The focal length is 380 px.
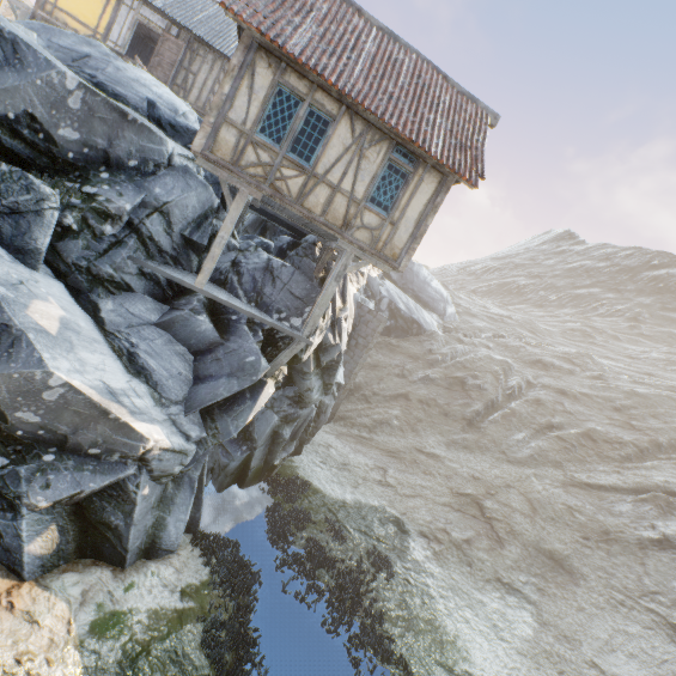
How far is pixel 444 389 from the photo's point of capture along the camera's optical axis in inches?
1208

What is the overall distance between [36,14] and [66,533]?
22143 millimetres

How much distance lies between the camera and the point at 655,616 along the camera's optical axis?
1497 cm

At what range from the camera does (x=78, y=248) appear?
8.92m

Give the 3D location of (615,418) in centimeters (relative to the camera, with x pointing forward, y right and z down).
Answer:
(3134, 2266, 652)

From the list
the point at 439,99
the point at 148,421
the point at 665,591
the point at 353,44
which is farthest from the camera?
the point at 665,591

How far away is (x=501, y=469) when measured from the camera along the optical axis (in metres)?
23.1

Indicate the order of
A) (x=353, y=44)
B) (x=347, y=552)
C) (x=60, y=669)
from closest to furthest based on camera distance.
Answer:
(x=60, y=669) → (x=353, y=44) → (x=347, y=552)

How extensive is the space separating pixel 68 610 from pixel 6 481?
2.64m

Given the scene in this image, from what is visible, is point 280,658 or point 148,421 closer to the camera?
point 148,421

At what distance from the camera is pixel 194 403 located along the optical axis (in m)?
10.0

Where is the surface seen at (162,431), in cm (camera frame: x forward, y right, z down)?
(905, -414, 220)

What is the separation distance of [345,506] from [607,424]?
80.5 feet

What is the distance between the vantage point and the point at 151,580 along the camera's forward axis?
28.9 ft

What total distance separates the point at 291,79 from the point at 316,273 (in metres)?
6.20

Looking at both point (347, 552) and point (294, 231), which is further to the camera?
point (294, 231)

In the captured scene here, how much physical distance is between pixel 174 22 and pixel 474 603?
91.1 feet

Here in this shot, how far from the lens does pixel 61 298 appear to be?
319 inches

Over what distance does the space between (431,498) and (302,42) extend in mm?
18868

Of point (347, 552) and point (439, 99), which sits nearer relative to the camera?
point (439, 99)

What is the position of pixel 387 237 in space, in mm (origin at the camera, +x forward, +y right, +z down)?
(10868, 1401, -2867)

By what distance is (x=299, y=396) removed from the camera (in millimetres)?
15644

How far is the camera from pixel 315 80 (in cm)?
940
